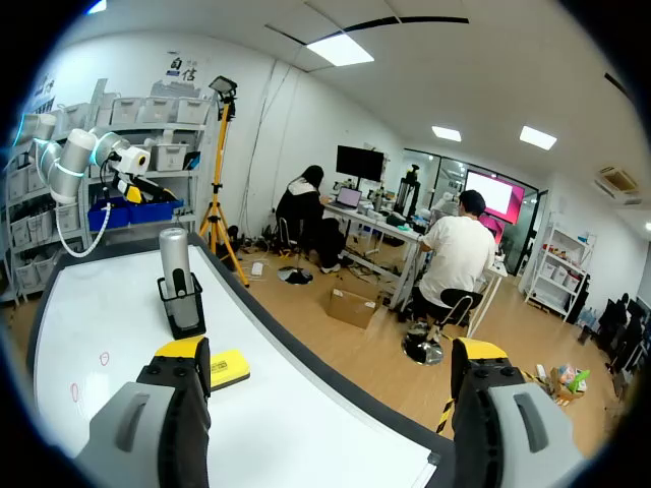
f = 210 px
Query: I need to know which is nearer the camera, pixel 464,120 or pixel 363,324.
Result: pixel 363,324
Query: Where along the depth axis is pixel 401,230, counting from the camera, in meters? A rough figure will do.
Result: 1.8 meters
Query: I need to know: is pixel 334,125 over 2.2 meters from the camera?
Result: yes
Query: Compute the norm of the vector from pixel 363,324 to pixel 401,230. Measure in meters. A rough figure will do.
Result: 0.9 meters
Query: Compute the depth of pixel 492,178 in camera coordinates. Measure in meters. A rough figure will do.
Result: 1.5 meters
